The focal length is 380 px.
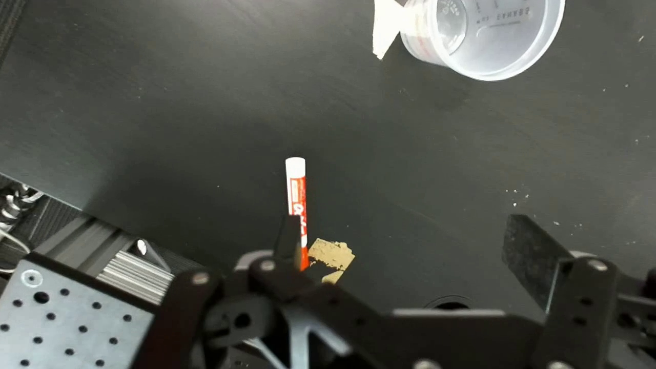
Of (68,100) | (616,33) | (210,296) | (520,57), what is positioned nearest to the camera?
(210,296)

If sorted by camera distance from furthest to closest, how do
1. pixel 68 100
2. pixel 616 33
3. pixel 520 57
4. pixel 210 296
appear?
pixel 616 33 > pixel 68 100 > pixel 520 57 > pixel 210 296

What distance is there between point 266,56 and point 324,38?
0.183ft

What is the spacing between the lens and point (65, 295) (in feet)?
0.966

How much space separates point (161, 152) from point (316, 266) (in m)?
0.202

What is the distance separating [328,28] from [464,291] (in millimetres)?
351

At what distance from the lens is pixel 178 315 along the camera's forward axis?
0.304ft

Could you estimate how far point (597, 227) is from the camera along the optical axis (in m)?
0.477

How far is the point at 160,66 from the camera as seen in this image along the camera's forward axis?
13.08 inches

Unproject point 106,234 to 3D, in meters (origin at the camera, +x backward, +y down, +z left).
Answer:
(-0.359, 0.047, 0.214)

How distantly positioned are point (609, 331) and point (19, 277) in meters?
0.361

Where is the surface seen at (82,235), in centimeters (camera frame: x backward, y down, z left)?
(-33.9, 4.5, 22.3)

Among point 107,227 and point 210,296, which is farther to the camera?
point 107,227

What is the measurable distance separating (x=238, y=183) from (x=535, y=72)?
331 mm

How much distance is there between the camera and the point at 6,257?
3.585 ft

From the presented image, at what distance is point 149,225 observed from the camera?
1.215 feet

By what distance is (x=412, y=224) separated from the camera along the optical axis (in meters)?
0.432

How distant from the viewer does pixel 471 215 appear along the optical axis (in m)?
0.441

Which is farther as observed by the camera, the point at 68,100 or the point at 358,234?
the point at 358,234

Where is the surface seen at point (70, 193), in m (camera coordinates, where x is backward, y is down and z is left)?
(-0.350, 0.008, 0.241)

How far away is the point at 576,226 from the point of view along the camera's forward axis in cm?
47.2

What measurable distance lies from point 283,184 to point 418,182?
0.485ft
